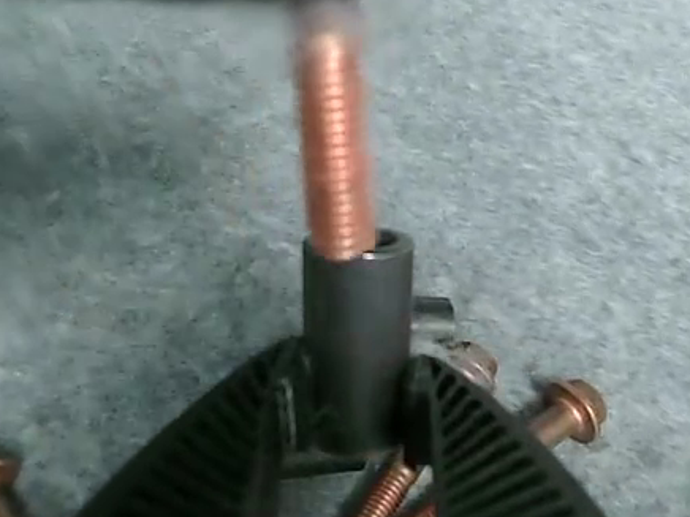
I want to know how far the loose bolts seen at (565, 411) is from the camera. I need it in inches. Depth: 8 in.
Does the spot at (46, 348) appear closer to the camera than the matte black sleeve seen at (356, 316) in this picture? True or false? False
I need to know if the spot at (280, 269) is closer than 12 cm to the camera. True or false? False
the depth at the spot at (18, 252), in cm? Around 23 cm.
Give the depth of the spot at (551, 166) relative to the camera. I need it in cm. 29 cm, roughly.
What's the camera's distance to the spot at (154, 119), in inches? 11 in from the camera.
